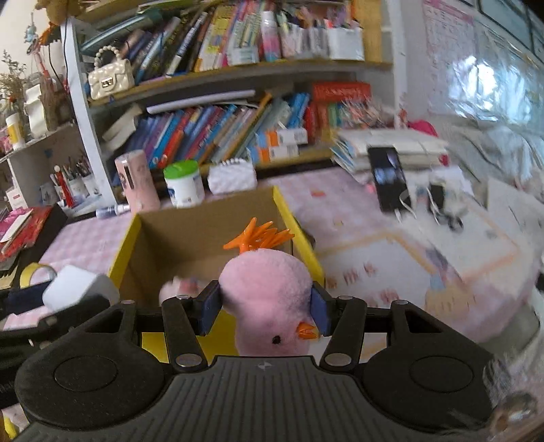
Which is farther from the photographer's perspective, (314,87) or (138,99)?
(314,87)

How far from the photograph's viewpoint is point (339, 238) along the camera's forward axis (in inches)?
18.39

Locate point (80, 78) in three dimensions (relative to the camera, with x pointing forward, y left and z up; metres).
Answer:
(0.466, 0.490, 0.398)

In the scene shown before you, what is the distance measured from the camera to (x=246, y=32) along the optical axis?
0.573m

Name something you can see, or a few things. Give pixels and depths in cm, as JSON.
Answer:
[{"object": "pink plush chick", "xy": [267, 289], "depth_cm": 11.7}]

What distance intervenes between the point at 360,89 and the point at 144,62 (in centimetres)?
68.8

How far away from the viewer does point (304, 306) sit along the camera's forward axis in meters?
0.118

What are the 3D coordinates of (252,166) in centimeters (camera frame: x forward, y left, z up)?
(66.8, 2.7, 16.0)

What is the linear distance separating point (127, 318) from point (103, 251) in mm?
556

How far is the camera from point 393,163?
515 mm

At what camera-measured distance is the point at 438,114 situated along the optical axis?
1.026 meters

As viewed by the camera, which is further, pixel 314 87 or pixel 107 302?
pixel 314 87

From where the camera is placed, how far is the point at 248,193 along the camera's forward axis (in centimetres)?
40.7

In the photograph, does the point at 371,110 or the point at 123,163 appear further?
the point at 371,110

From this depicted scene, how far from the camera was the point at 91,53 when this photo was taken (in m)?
0.480

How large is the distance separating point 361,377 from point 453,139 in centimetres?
125.7

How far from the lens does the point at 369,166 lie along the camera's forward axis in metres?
0.560

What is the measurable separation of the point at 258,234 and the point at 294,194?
19.21 inches
